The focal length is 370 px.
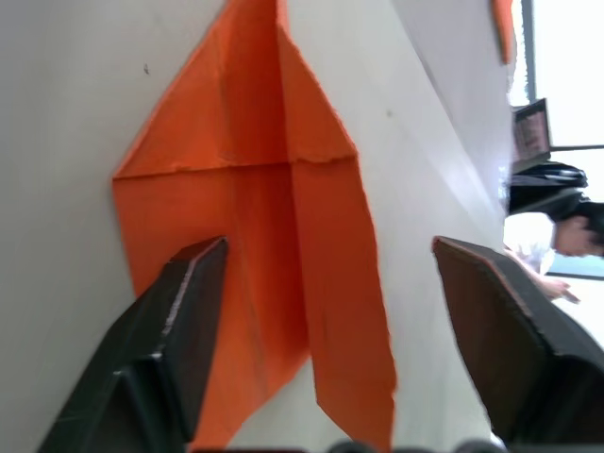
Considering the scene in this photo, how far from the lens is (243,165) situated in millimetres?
106

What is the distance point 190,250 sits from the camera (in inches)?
3.43

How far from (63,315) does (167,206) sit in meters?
0.03

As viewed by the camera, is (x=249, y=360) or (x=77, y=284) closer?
(x=77, y=284)

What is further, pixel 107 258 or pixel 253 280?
pixel 253 280

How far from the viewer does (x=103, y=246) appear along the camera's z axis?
79mm

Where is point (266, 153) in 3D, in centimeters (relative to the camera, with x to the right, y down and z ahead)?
(-1.1, -2.2, 11.1)

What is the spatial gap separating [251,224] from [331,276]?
0.03 meters

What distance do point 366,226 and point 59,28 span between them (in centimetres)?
7.9

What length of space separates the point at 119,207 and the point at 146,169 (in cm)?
1.1

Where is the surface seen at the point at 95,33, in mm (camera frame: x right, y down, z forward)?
(-43, -40, 77)

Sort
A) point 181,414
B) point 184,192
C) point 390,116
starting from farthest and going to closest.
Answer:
point 390,116, point 184,192, point 181,414

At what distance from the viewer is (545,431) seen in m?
0.06

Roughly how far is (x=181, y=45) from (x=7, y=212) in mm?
55

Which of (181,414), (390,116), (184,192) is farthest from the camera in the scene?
(390,116)

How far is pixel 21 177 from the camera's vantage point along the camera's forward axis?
67 mm

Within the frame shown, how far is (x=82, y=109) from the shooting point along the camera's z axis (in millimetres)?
75

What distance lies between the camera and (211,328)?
0.08 metres

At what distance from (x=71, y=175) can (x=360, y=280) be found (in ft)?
0.24

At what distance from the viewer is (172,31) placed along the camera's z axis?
9.0 centimetres

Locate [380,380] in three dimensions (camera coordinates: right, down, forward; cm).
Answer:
(2.2, 4.4, 10.6)

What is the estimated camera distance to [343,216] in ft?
0.32

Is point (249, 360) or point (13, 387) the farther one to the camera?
point (249, 360)
